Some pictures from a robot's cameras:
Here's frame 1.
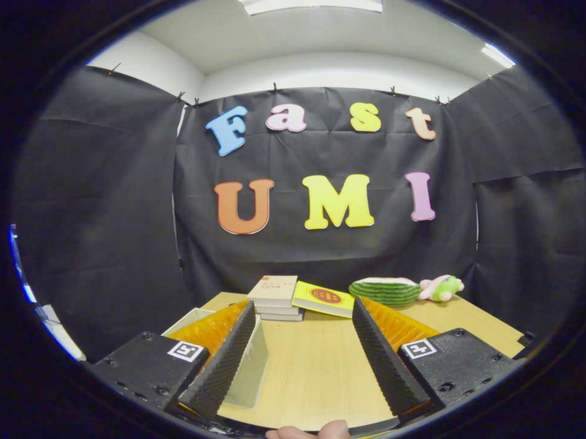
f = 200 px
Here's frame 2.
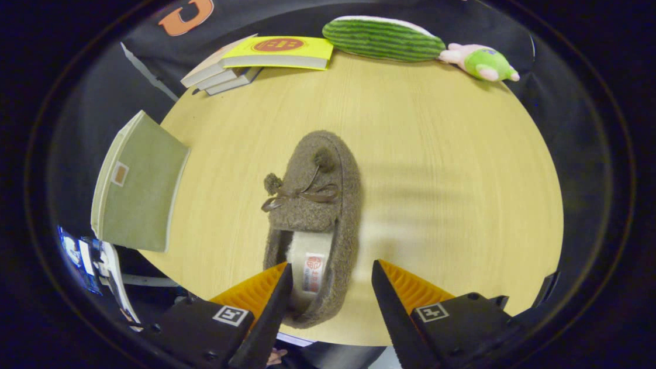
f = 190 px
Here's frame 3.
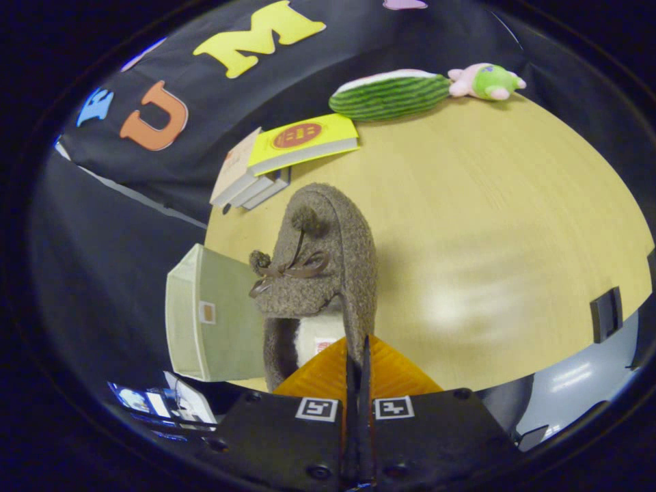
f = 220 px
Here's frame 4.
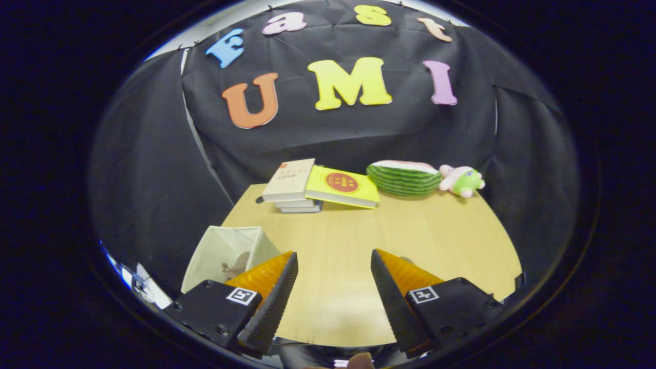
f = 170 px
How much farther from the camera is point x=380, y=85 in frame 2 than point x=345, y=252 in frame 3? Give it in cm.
17.6 cm
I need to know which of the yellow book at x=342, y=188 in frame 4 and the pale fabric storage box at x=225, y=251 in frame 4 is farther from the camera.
the yellow book
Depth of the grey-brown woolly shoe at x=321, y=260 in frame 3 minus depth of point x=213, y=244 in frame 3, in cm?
-53.5 cm
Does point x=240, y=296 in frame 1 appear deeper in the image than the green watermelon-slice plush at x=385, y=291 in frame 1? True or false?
true
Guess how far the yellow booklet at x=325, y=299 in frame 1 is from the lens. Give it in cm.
66.5 cm
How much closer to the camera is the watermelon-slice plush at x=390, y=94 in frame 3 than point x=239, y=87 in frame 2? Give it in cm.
6.6 cm
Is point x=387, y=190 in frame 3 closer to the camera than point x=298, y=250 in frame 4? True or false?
true
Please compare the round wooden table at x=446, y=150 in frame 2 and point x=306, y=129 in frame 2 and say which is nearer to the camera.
the round wooden table at x=446, y=150 in frame 2
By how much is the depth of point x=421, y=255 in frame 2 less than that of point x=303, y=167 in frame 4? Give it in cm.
54.8 cm
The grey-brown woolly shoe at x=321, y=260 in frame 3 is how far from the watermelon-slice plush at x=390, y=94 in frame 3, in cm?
46.9 cm
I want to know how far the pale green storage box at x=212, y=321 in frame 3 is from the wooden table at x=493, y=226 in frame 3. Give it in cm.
48.0 cm
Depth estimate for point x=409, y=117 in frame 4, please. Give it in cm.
66.8 cm
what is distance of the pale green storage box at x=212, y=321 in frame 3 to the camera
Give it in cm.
31.8 cm
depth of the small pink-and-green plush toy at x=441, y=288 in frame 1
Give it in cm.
58.0 cm
